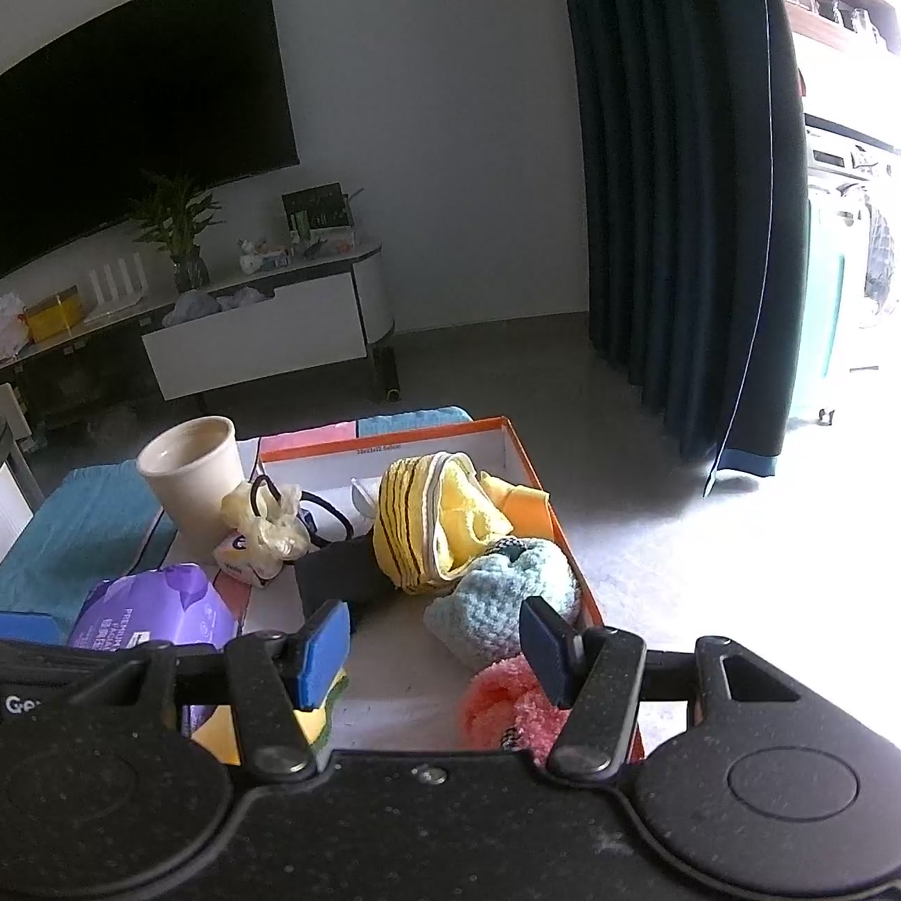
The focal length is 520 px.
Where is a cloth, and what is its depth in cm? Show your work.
Position in the image: (437, 518)
Opposite edges: (375, 553), (480, 486)
Size in pixels = √((480 - 375)² + (553 - 486)²) = 125 px
Real size ≈ 7.7 cm
Distance from the camera = focal length · real size / size in pixels = 520 · 7.7 / 125 = 32.0 cm
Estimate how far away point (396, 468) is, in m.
0.319
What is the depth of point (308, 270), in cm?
117.7
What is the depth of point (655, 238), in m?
0.961
